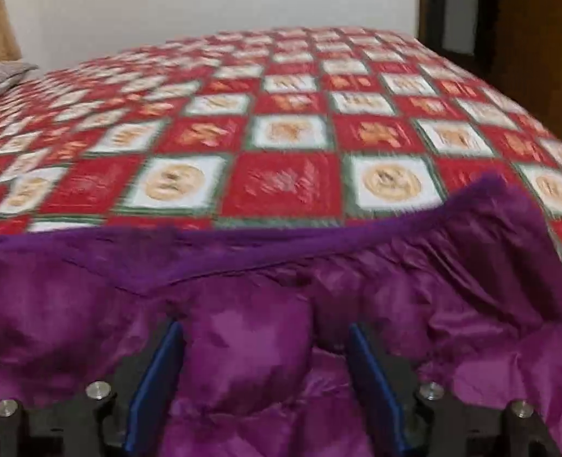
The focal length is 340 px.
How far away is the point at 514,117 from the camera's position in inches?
15.88

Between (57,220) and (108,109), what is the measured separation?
0.999 ft

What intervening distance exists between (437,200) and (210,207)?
181 mm

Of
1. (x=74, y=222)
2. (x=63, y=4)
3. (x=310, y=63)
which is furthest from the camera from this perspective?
(x=63, y=4)

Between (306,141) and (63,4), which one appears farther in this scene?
(63,4)

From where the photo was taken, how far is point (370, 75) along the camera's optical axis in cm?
51.2

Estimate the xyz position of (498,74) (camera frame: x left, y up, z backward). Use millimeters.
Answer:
(-1699, 1197, -1989)

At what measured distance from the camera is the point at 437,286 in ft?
0.532

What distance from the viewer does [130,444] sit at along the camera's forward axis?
0.057 metres

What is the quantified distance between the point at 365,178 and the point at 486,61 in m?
4.041

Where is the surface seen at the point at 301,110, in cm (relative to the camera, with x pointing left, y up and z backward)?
(-2.7, 14.6, -39.5)

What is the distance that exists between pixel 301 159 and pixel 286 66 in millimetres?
365

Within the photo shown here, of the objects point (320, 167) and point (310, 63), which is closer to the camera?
point (320, 167)

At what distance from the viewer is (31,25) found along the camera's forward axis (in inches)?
50.32

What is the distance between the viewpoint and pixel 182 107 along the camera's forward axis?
16.88 inches

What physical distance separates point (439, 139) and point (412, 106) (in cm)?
9.9

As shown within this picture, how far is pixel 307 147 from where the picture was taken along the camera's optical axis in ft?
1.044

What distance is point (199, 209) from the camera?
252mm

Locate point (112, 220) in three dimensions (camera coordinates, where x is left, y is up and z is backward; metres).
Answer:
(0.138, 0.007, -0.252)

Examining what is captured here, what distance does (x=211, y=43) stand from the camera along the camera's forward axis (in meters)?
0.871

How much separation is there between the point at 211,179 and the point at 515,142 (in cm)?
36.9

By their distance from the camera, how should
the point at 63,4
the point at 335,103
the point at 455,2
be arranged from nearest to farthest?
the point at 335,103 → the point at 63,4 → the point at 455,2

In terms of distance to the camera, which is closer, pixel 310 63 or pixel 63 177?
pixel 63 177
